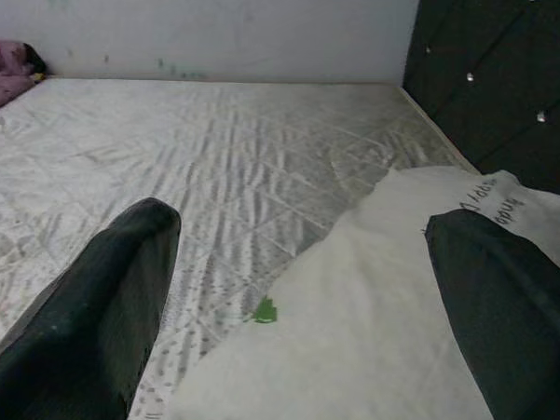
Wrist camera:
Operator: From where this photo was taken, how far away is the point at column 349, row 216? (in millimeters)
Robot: ~520 mm
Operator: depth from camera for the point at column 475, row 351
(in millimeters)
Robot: ~84 mm
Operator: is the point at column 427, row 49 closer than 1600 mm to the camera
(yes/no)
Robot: yes
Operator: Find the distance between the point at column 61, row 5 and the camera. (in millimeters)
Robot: ~1191 mm
